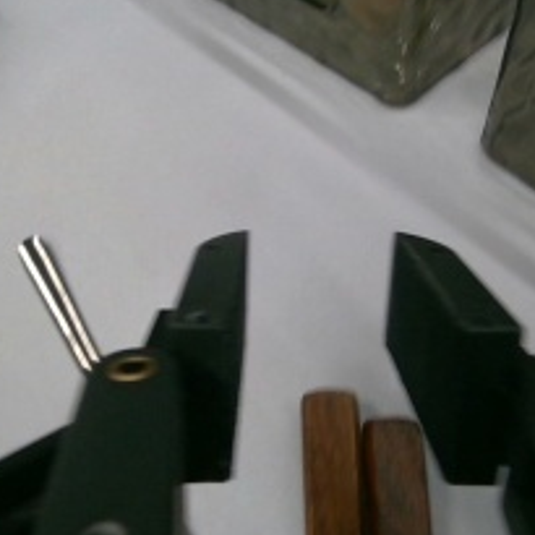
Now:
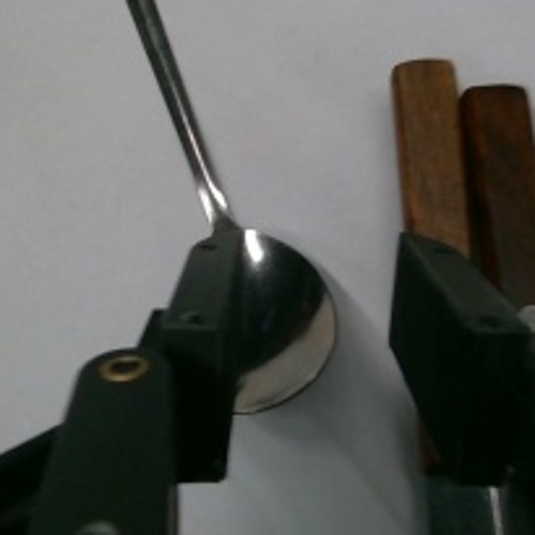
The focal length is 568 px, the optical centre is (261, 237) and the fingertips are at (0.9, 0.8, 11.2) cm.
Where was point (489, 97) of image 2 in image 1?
[385, 434]
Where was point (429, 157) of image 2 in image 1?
[330, 501]
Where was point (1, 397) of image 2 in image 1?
out of view
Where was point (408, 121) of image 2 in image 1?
[312, 458]
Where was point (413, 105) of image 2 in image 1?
[317, 441]
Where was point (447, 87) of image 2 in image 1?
[349, 421]
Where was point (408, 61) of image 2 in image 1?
[314, 392]
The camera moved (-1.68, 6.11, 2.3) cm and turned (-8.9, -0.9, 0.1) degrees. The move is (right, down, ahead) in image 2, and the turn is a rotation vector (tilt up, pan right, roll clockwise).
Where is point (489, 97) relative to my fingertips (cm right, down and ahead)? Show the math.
Same point in image 1: (385, 434)
Lens distortion: small
With the camera's turn undone = (385, 434) rotated by (8.9, 0.9, -0.1) degrees = (389, 340)
Shift in y = 340 − 97 = 243 px
Pixels from centre = 340 − 237 = 103 px
Depth = (focal length × move down − pixels from centre × move ahead) ÷ shift = (568 × 6.11 − 103 × 2.3) ÷ 243 = (3470.48 − 236.9) ÷ 243 = 3233.58 ÷ 243 = 13.3 cm
Right of the camera = (x − centre x) × depth ÷ focal length = (489 − 261) × 13.3 ÷ 568 = 5.3 cm
Down from the camera = (y − centre y) × depth ÷ focal length = (97 − 237) × 13.3 ÷ 568 = -3.3 cm
From the fingertips = (right, down, depth) − fingertips = (5.3, -3.3, 13.3) − (0.9, 0.8, 11.2) = (4.4, -4.1, 2.1) cm
Between the fingers? no
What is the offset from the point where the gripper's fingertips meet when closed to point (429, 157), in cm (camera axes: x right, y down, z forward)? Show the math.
Same point in image 1: (330, 501)
Lens distortion: small
With the camera's turn undone = (330, 501) rotated by (8.9, 0.9, -0.1) degrees = (335, 400)
Shift in y = 400 − 157 = 243 px
Pixels from centre = 400 − 237 = 163 px
Depth = (focal length × move down − pixels from centre × move ahead) ÷ shift = (568 × 6.11 − 163 × 2.3) ÷ 243 = (3470.48 − 374.9) ÷ 243 = 3095.58 ÷ 243 = 12.7 cm
Right of the camera = (x − centre x) × depth ÷ focal length = (429 − 261) × 12.7 ÷ 568 = 3.8 cm
Down from the camera = (y − centre y) × depth ÷ focal length = (157 − 237) × 12.7 ÷ 568 = -1.8 cm
From the fingertips = (right, down, depth) − fingertips = (3.8, -1.8, 12.7) − (0.9, 0.8, 11.2) = (2.9, -2.6, 1.5) cm
Between the fingers? no
